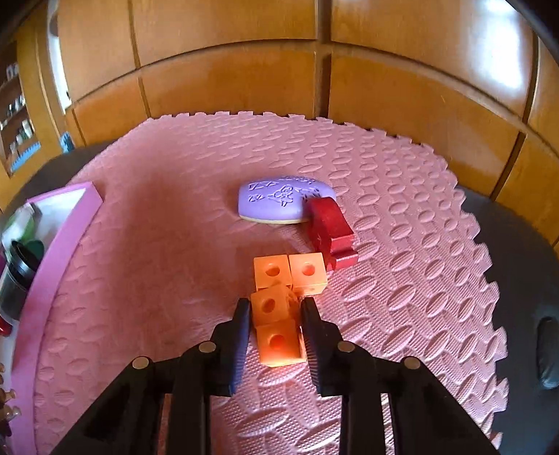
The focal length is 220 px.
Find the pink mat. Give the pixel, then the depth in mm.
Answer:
(171, 246), 158 mm

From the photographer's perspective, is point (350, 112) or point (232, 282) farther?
point (350, 112)

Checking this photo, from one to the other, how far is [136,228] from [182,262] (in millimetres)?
69

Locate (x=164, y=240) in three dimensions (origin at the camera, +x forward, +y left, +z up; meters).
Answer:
(0.162, 0.092, -0.009)

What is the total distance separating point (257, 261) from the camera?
124mm

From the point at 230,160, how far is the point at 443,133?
34.6 centimetres

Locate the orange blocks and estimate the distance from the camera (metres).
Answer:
(280,340), 0.099 metres

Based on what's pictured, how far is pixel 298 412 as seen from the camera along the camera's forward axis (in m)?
0.085

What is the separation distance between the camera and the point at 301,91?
31.8 cm

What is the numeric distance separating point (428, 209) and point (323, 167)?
12.0 cm

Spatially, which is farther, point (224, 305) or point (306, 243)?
point (306, 243)

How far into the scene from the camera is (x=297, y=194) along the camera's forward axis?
0.513 feet

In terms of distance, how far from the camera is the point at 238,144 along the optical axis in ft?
0.875

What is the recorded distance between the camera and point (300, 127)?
308mm

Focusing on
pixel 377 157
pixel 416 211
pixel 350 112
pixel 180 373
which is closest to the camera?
pixel 180 373

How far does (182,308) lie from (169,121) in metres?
0.390

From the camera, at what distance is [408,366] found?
6.0 centimetres

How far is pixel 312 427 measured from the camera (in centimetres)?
7.9

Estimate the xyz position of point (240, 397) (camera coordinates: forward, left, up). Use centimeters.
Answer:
(9.0, 2.0, -8.8)
